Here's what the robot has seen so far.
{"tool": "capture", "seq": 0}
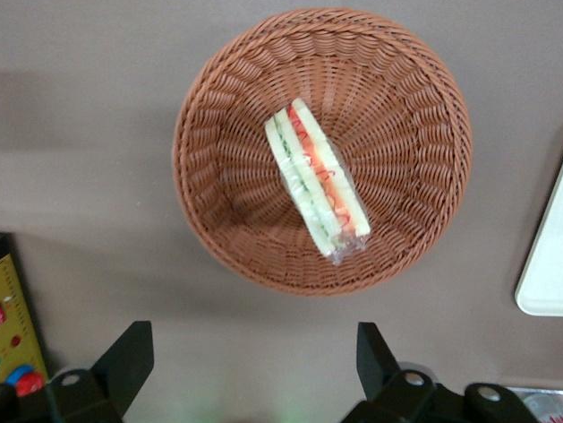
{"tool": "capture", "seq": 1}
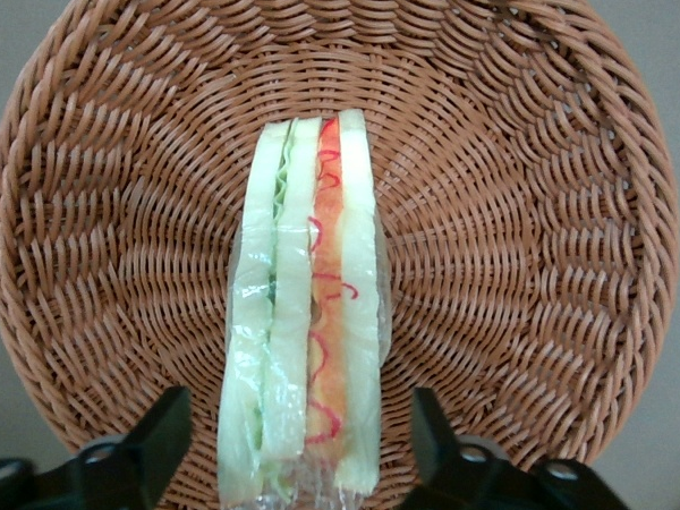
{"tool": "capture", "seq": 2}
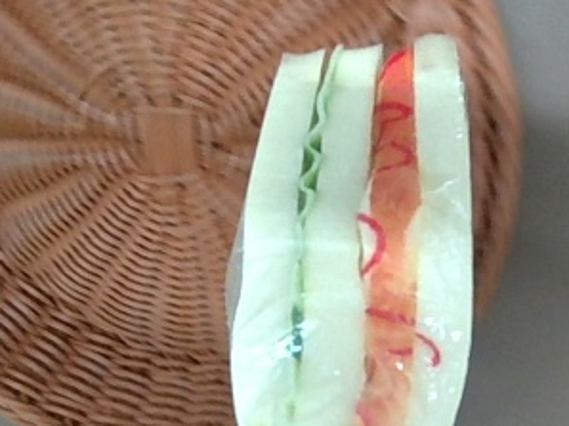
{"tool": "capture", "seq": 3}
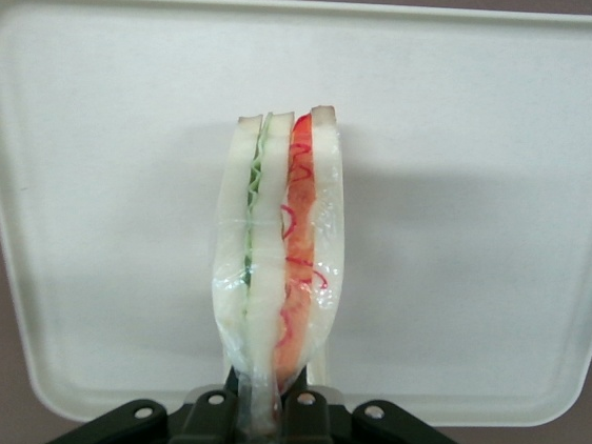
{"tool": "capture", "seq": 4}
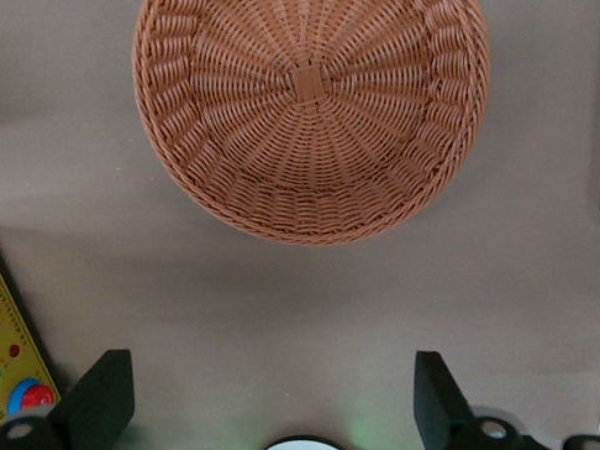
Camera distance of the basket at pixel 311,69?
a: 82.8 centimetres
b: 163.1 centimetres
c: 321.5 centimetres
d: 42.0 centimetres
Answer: d
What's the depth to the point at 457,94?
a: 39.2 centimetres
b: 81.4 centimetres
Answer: a
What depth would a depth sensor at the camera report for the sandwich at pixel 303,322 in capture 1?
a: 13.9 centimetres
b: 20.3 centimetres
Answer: a
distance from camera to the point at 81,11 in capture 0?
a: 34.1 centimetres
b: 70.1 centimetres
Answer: a
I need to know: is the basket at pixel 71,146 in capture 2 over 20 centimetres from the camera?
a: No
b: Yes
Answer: b
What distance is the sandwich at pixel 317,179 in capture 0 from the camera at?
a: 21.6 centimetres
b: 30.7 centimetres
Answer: b
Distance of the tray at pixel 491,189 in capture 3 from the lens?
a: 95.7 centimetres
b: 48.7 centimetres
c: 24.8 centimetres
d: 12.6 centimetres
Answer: c
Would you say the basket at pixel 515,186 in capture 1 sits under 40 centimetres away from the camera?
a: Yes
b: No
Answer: a
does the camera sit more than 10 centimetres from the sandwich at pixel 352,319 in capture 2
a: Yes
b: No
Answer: a
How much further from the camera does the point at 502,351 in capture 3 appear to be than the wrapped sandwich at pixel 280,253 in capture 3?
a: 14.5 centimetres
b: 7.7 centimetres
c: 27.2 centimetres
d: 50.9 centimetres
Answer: a
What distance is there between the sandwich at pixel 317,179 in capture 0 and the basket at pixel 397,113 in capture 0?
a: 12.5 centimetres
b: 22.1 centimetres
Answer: a
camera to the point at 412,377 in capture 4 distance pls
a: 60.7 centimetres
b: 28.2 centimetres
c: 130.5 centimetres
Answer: a
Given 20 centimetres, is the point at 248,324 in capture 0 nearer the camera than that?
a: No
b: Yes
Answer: a
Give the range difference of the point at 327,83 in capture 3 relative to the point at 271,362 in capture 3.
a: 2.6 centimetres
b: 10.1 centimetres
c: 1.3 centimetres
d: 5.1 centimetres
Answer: b
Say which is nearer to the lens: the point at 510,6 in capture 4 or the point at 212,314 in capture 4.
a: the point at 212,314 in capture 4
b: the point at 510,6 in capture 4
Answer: b
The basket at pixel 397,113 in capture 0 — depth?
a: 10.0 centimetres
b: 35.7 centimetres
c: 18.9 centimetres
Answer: b
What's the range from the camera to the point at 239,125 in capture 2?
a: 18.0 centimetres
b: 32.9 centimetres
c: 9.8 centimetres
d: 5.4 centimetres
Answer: b
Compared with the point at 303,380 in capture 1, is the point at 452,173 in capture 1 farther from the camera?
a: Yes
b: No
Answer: a
